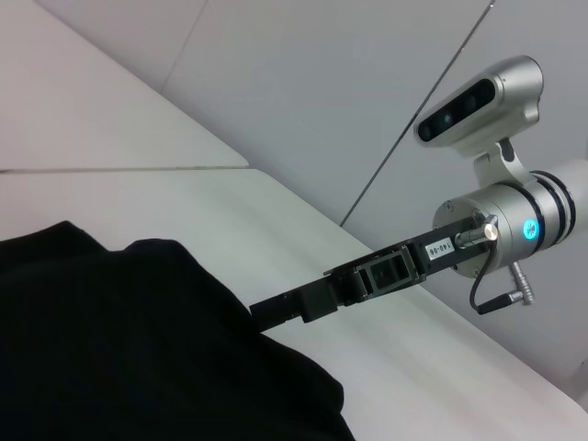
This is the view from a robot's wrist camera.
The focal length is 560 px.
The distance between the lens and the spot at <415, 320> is 67.7 centimetres.
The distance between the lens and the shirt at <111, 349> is 30.9 centimetres.
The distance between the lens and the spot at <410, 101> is 80.3 centimetres.
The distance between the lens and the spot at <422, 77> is 79.2 centimetres.
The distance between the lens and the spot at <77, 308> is 32.1 centimetres.
